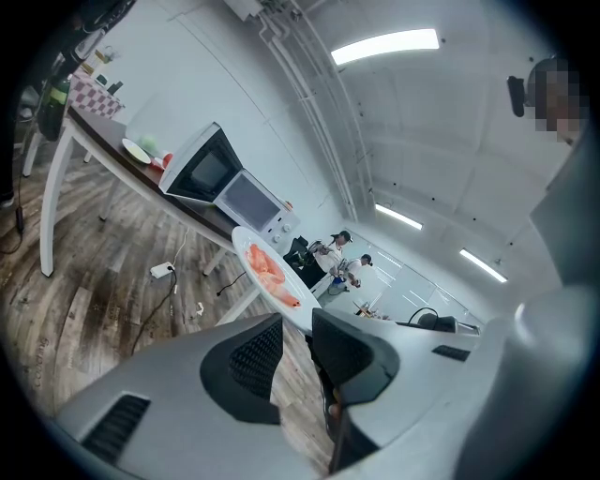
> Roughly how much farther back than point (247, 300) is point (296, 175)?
6.8 ft
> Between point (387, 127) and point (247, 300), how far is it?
11.2 ft
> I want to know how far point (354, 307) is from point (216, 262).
10.7 ft
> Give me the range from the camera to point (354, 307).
10.5 ft
